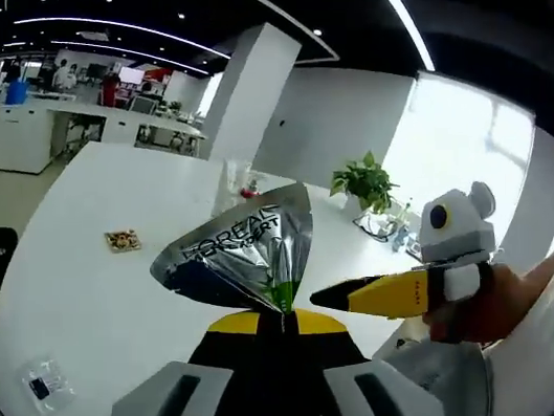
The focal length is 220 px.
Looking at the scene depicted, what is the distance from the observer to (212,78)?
189.52 inches

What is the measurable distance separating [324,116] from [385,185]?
88.32 inches

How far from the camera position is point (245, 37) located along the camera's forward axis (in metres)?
2.433

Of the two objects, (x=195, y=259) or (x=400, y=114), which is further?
(x=400, y=114)

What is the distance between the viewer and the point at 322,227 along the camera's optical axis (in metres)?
0.844

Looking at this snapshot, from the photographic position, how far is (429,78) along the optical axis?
196.0 centimetres

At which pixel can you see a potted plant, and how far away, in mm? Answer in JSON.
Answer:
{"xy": [366, 180], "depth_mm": 1111}

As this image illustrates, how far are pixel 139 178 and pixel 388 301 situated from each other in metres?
0.715

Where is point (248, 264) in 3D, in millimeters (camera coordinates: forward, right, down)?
(109, -14, 29)

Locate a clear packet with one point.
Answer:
(41,387)

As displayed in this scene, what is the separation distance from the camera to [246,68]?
236.5cm

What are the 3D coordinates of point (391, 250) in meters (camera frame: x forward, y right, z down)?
(0.912, 0.526, 0.197)

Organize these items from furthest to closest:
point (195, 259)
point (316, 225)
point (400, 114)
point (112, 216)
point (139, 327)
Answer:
point (400, 114), point (316, 225), point (112, 216), point (139, 327), point (195, 259)

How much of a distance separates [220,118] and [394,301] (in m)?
2.848

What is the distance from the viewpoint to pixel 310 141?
3.143 meters

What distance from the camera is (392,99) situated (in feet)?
7.659

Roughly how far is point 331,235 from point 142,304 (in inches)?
26.93

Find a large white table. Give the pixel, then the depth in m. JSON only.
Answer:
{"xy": [127, 289], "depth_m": 0.248}

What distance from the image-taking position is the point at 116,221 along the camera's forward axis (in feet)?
1.214

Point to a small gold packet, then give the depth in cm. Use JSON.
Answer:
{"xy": [123, 241], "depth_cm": 32.8}

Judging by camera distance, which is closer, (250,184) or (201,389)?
(201,389)
